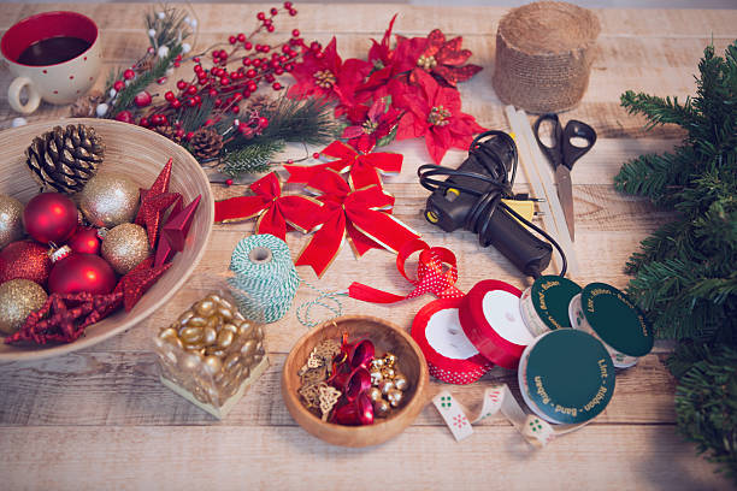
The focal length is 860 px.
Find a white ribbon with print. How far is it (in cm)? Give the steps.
Position in the image: (503, 407)
Edge pixels: (432, 402), (584, 425)
Span in pixels = sqrt((584 - 432)^2 + (425 - 402)^2) = 154 px
Physical span ≈ 11.7 cm
Depth = focal length * physical span / span in pixels = 860 * 11.7 / 154 = 65.3 cm
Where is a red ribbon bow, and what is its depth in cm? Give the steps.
Position in the image: (351, 222)
Edge pixels: (316, 223), (416, 232)
Span in pixels = sqrt((416 - 316)^2 + (232 - 223)^2) = 100 px
Physical span ≈ 9.0 cm
Depth = focal length * physical span / span in pixels = 860 * 9.0 / 100 = 77.4 cm
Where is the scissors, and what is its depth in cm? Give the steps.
Position in the image: (565, 157)
Edge pixels: (556, 114), (571, 240)
Span in pixels = sqrt((571 - 556)^2 + (240 - 114)^2) = 127 px
Physical span ≈ 12.2 cm
Depth = focal length * physical span / span in pixels = 860 * 12.2 / 127 = 82.6 cm
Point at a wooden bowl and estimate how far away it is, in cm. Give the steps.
Position in the image: (382, 345)
Edge pixels: (283, 397), (426, 364)
Span in pixels = sqrt((426 - 283)^2 + (397 - 364)^2) = 147 px
Physical span ≈ 11.2 cm
Depth = focal length * physical span / span in pixels = 860 * 11.2 / 147 = 65.5 cm
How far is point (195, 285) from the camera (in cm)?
65.6
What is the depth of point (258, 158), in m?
0.807
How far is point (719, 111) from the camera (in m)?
0.732
